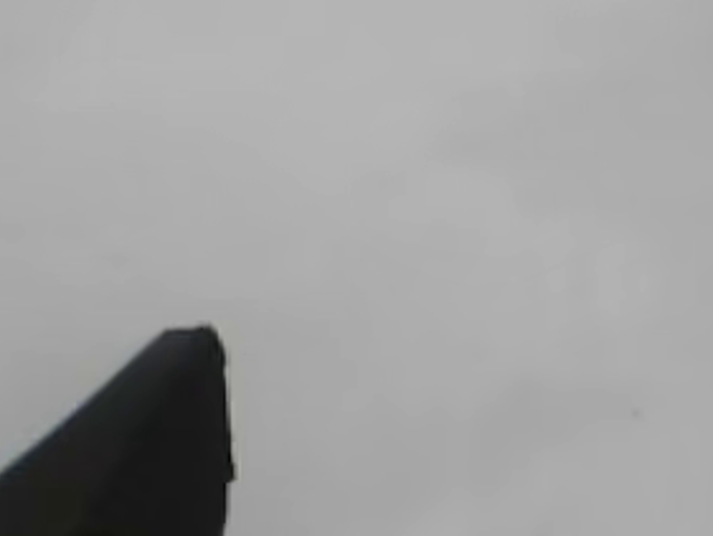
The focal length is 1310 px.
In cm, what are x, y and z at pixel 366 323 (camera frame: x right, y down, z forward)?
(0.3, 1.5, 37.2)

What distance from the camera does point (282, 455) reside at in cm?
35.9

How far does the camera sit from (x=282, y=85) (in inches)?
16.07

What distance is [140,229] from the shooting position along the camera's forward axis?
0.393m

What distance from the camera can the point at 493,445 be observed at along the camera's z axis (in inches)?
13.90

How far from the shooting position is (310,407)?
0.364 meters

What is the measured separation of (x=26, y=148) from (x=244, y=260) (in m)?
0.079

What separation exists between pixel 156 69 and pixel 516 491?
17.3cm

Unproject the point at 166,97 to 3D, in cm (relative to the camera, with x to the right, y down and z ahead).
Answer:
(-5.9, -5.3, 41.1)

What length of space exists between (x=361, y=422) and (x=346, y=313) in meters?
0.032

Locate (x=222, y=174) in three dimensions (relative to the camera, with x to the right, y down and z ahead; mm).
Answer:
(-40, -28, 397)

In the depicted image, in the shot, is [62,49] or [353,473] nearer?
[353,473]

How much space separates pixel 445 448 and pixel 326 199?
8.3 cm

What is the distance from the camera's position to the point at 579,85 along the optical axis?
39.5cm

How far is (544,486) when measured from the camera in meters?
0.347

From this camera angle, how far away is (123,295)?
385 millimetres

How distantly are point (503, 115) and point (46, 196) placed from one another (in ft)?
0.452

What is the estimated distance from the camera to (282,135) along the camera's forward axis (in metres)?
0.400

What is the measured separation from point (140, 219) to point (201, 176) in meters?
0.021

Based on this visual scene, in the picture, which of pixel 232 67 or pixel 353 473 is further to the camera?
pixel 232 67

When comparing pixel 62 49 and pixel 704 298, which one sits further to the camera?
pixel 62 49
